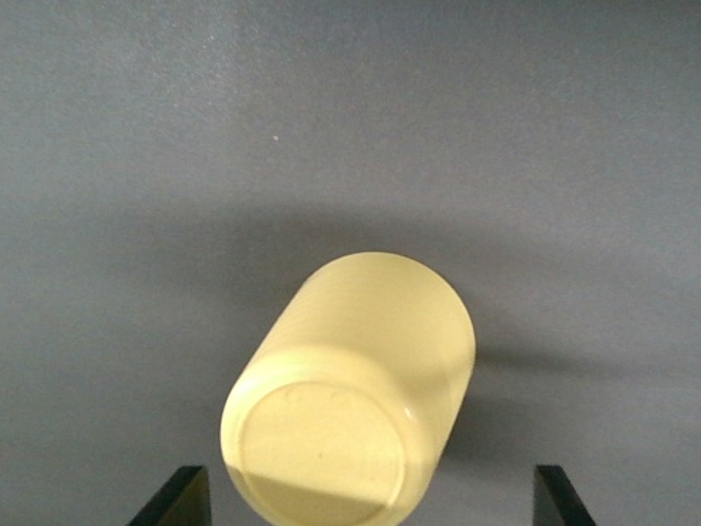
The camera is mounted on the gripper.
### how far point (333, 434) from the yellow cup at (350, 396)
1.1 centimetres

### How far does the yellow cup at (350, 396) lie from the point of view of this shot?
12.9 centimetres

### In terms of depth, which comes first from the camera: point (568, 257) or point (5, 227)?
Point (568, 257)

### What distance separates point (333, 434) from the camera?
13.2 centimetres

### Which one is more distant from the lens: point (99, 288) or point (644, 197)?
Point (99, 288)

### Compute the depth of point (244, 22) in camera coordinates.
20.3 centimetres

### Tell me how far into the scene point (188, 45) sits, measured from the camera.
20.9 centimetres

